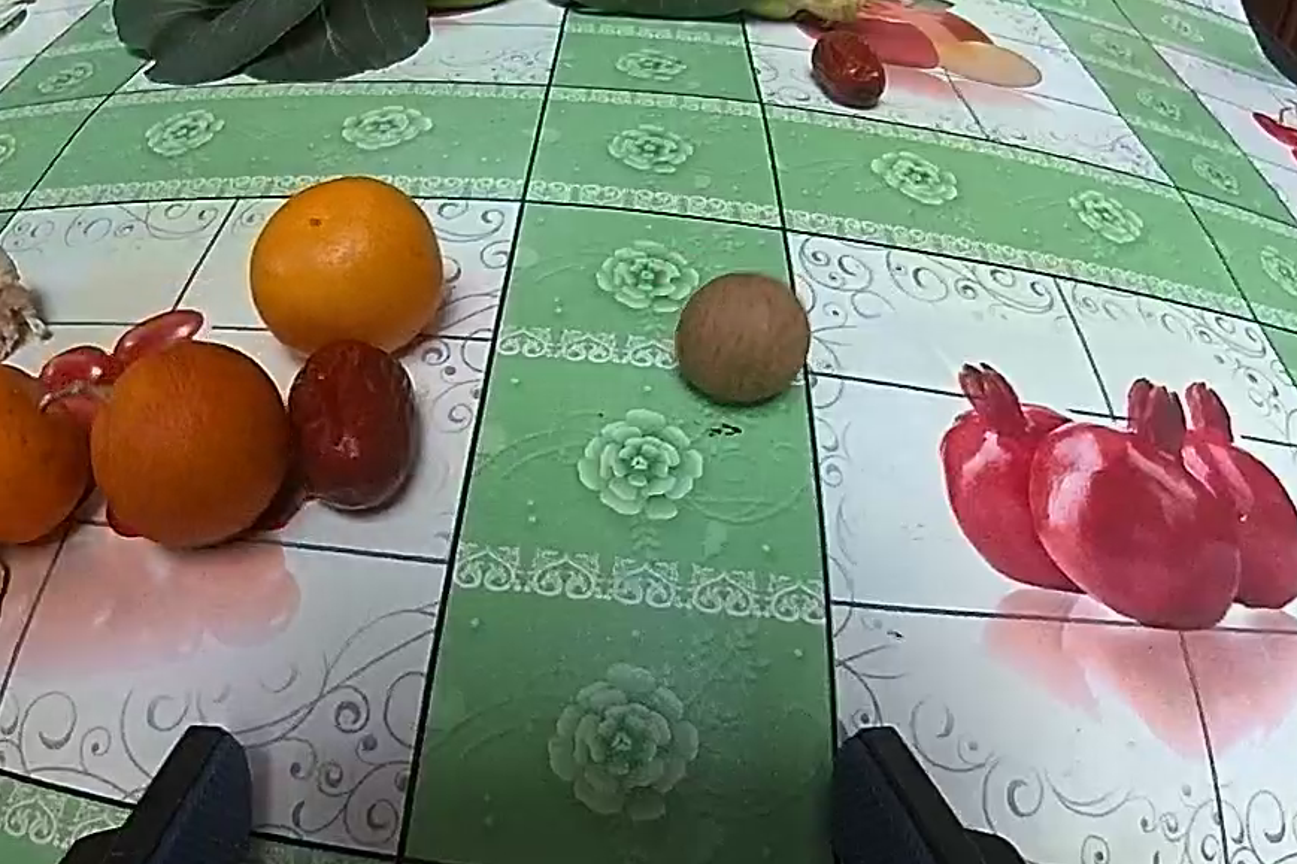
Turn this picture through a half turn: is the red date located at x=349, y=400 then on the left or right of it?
right
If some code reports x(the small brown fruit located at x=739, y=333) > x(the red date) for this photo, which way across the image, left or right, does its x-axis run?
right
